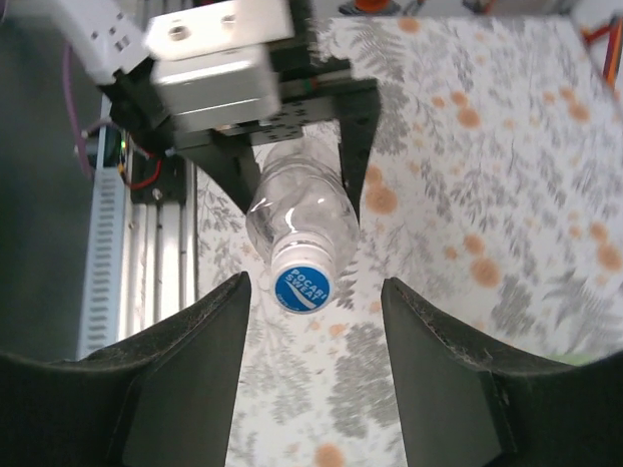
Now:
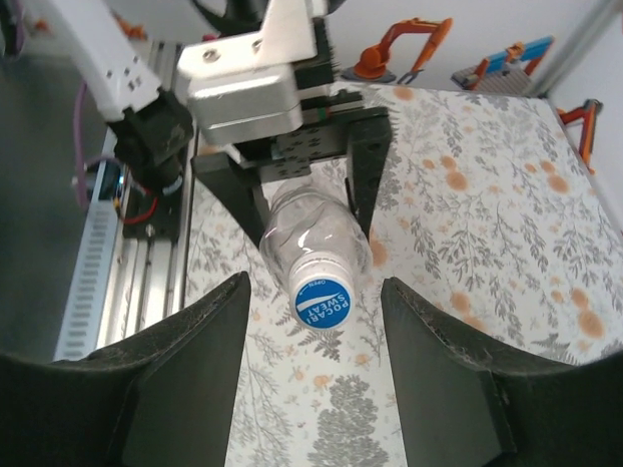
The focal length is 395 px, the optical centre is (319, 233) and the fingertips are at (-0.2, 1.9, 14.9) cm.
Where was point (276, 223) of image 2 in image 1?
[263, 197]
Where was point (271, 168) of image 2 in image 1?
[260, 134]
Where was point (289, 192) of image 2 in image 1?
[279, 161]
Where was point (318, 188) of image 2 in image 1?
[308, 156]
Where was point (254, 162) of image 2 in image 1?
[242, 129]
